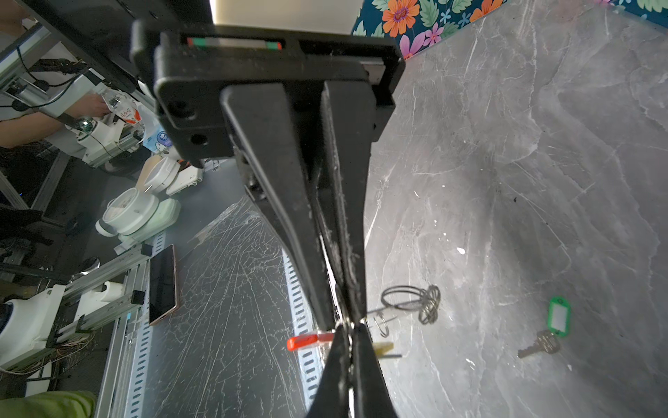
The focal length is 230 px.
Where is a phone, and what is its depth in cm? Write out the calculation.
Location: (163, 288)
Opposite edges: (164, 248), (164, 317)
Size in the image = 317 − 248 = 69 px
True size ≈ 16.2 cm
Depth = focal length × true size ÷ size in the image = 230 × 16.2 ÷ 69 = 54.0 cm
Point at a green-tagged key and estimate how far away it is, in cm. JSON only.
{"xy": [560, 307], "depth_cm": 31.9}
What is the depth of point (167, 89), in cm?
7.0
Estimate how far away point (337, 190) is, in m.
0.079
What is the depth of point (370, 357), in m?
0.073
